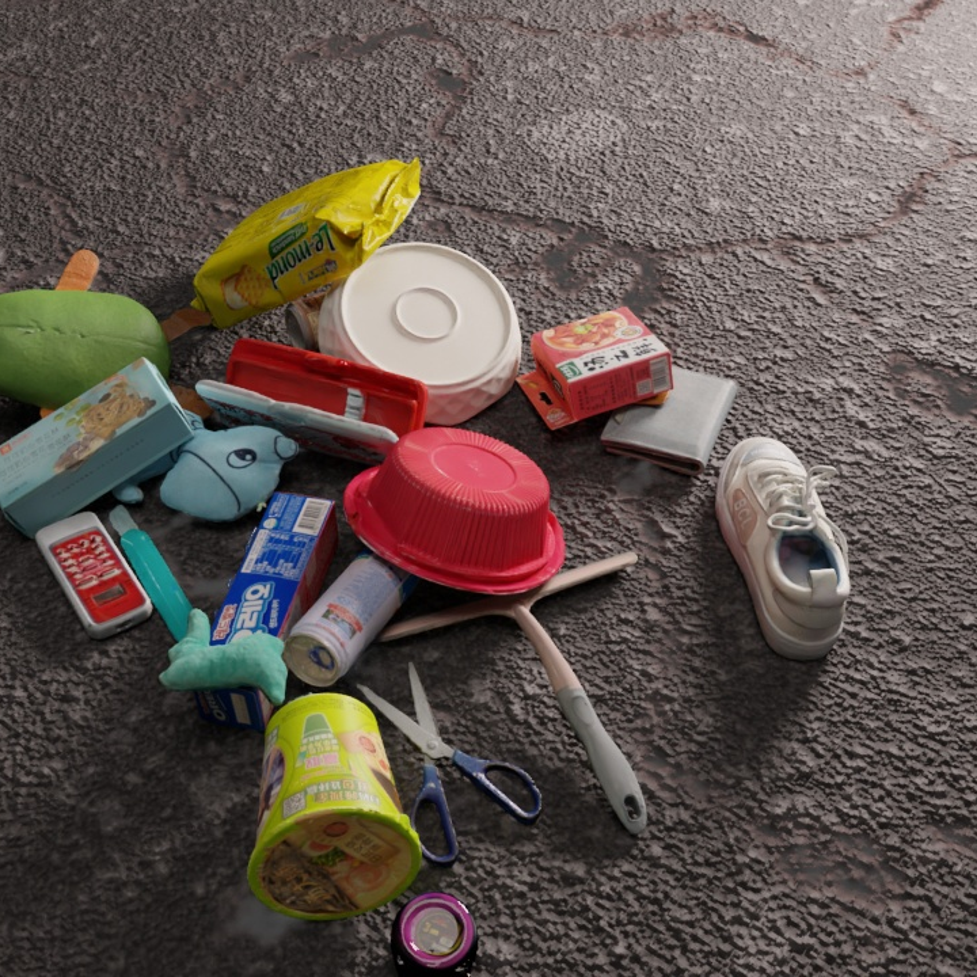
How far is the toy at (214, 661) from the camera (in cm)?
89.9
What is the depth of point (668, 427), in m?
1.17
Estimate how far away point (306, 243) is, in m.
1.24
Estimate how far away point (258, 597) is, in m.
0.96
